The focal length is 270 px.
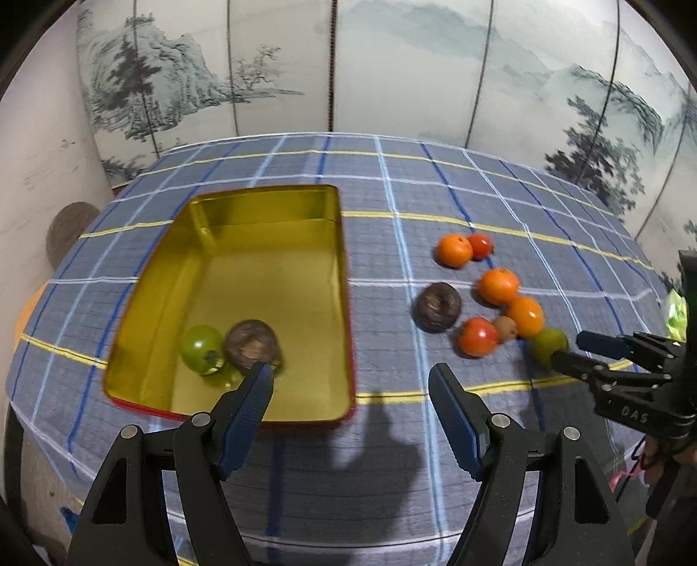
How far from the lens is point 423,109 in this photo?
73.1 cm

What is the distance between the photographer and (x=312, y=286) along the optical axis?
24.5 cm

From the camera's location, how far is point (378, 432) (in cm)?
16.6

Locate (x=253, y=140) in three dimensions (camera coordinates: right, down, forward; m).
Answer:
(-0.217, -0.351, 0.510)

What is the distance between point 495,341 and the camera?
0.19m

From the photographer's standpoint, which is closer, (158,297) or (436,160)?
(158,297)

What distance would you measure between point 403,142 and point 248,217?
0.42m

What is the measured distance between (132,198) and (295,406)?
1.650 feet

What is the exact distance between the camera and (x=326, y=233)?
0.29 m

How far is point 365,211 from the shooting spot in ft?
1.07

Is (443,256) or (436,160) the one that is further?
(436,160)

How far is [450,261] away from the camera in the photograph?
0.26 metres

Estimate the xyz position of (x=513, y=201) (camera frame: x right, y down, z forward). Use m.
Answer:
(0.292, -0.165, 0.390)

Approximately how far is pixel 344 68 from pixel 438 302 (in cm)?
85.3

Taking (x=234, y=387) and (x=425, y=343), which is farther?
(x=425, y=343)

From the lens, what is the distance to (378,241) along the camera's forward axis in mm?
290

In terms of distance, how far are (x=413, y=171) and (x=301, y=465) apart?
1.462ft
